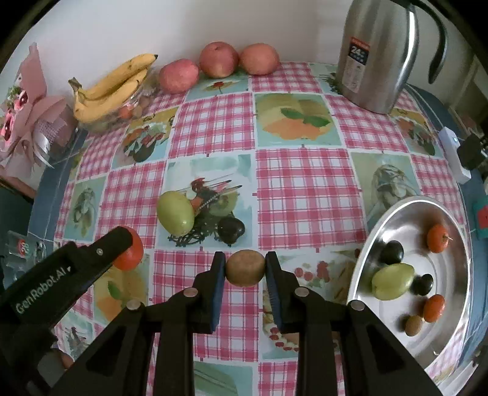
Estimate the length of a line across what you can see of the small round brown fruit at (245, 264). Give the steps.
Actual size ≈ 2.3 cm
Opposite edges: (245, 249), (245, 287)
Size in the image = 287 − 249 = 38 px
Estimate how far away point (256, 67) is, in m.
0.260
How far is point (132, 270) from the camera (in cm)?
19.5
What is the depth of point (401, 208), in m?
0.145
